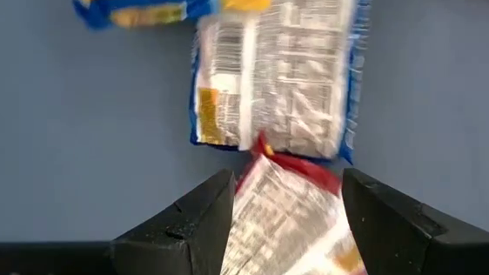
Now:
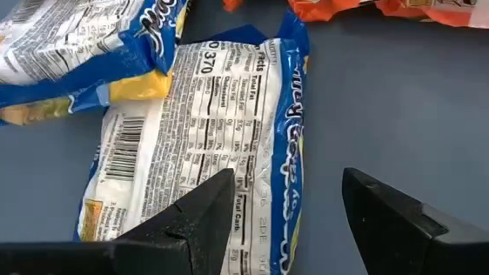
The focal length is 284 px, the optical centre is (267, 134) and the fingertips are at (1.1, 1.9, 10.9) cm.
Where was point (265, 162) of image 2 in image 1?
[342, 63]
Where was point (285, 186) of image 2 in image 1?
[359, 81]
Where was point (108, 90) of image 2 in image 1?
[221, 1]
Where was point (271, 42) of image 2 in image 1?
out of view
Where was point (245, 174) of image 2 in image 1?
[328, 71]
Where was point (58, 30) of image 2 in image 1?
out of view
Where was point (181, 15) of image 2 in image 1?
out of view
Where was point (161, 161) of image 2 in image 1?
[261, 60]
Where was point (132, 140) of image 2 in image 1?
[234, 43]
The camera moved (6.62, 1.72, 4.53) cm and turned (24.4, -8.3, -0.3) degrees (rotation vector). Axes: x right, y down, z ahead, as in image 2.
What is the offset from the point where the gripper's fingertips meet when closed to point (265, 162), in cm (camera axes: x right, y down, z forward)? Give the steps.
Match in image 1: (342, 63)
Lens distortion: small
Without the rotation = (342, 63) rotated by (-24.4, 8.3, 0.3) degrees = (387, 186)
Shift in x = 387 - 265 = 122 px
Pixels from centre = 387 - 267 = 120 px
Depth = (focal length * move right - pixels from centre * move ahead) / shift = (284 * 6.62 - 120 * 4.53) / 122 = (1880.08 - 543.6) / 122 = 1336.48 / 122 = 11.0 cm
Right of the camera = (x - centre x) * depth / focal length = (265 - 267) * 11.0 / 284 = -0.1 cm
Down from the camera = (y - centre y) * depth / focal length = (162 - 134) * 11.0 / 284 = 1.1 cm
Offset = (right, down, depth) - fingertips = (-0.1, 1.1, 11.0) - (1.1, 1.9, 10.9) = (-1.2, -0.8, 0.1) cm
Would the fingertips close on that exact spot? yes
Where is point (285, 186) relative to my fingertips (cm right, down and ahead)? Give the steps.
Match in image 1: (359, 81)
Lens distortion: small
Without the rotation = (359, 81) rotated by (-24.4, 8.3, 0.3) degrees = (409, 205)
Shift in x = 409 - 285 = 124 px
Pixels from centre = 409 - 267 = 142 px
Depth = (focal length * move right - pixels from centre * move ahead) / shift = (284 * 6.62 - 142 * 4.53) / 124 = (1880.08 - 643.26) / 124 = 1236.82 / 124 = 10.0 cm
Right of the camera = (x - centre x) * depth / focal length = (285 - 267) * 10.0 / 284 = 0.6 cm
Down from the camera = (y - centre y) * depth / focal length = (186 - 134) * 10.0 / 284 = 1.8 cm
Offset = (right, down, depth) - fingertips = (0.6, 1.8, 10.0) - (1.1, 1.9, 10.9) = (-0.5, -0.1, -0.9) cm
Would the fingertips close on that exact spot? yes
